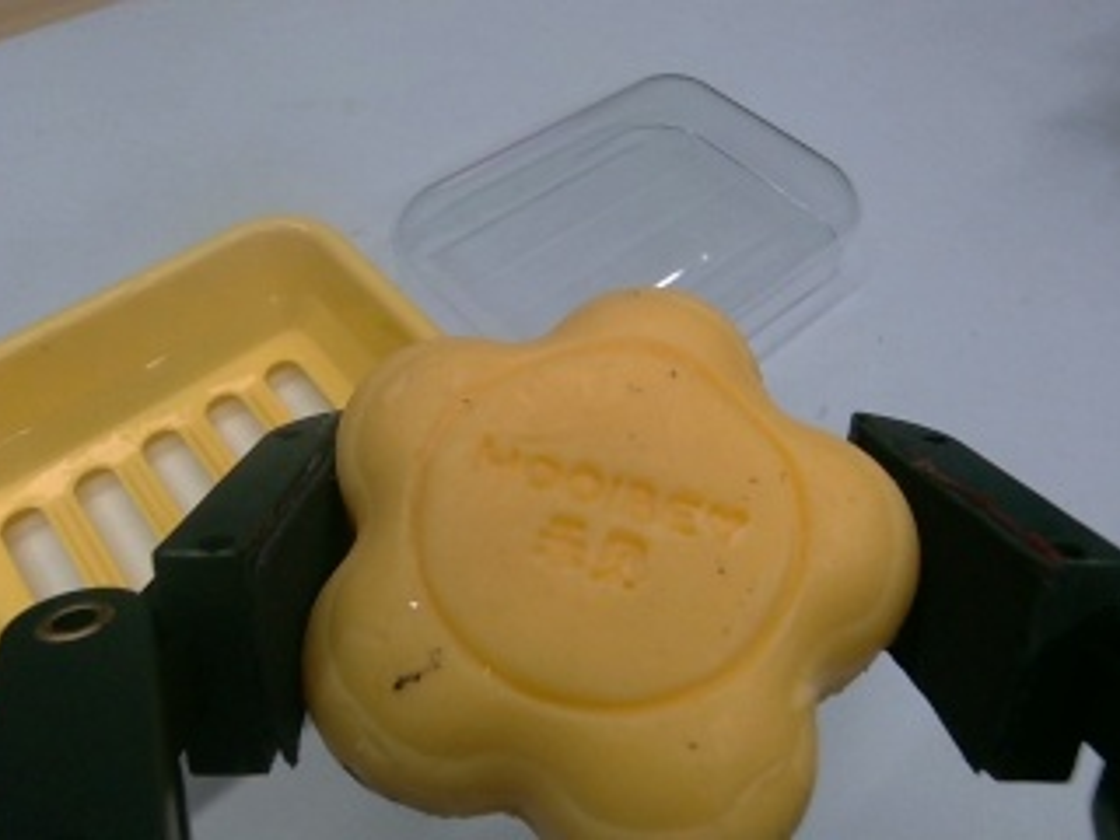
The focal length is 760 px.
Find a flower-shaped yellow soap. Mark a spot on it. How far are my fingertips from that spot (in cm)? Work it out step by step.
Where the fingertips would meet: at (590, 471), depth ~ 11.4 cm
Flower-shaped yellow soap: at (624, 579), depth ~ 6.0 cm
Forward = object depth - fingertip depth = 6.0 - 11.4 = -5.4 cm
Right of the fingertips ~ -0.2 cm
Down from the fingertips ~ 0.5 cm
Total distance = sqrt(forward**2 + right**2 + down**2) = sqrt((-5.4)**2 + (-0.2)**2 + 0.5**2) = 5.4 cm
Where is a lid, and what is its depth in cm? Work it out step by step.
Location: (663, 194)
Opposite edges: (417, 196), (853, 225)
Size in the image = sqrt((853 - 417)**2 + (225 - 196)**2) = 437 px
Real size ~ 14.8 cm
Distance = focal length * real size / size in the image = 760 * 14.8 / 437 = 25.7 cm
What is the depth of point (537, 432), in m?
0.064
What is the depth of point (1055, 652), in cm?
6.6
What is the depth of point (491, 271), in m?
0.239
